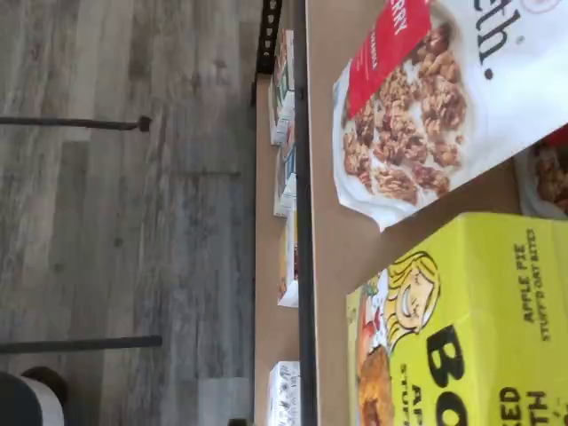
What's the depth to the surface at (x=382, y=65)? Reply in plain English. Looks like 0.302m.
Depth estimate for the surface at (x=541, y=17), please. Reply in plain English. About 0.209m.
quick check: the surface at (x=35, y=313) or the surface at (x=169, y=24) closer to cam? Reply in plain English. The surface at (x=35, y=313) is closer to the camera.
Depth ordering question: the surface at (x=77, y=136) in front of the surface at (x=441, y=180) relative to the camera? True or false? false
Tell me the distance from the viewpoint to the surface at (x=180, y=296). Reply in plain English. About 1.052m from the camera.
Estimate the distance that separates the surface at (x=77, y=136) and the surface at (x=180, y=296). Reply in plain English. About 0.418m, straight-line.
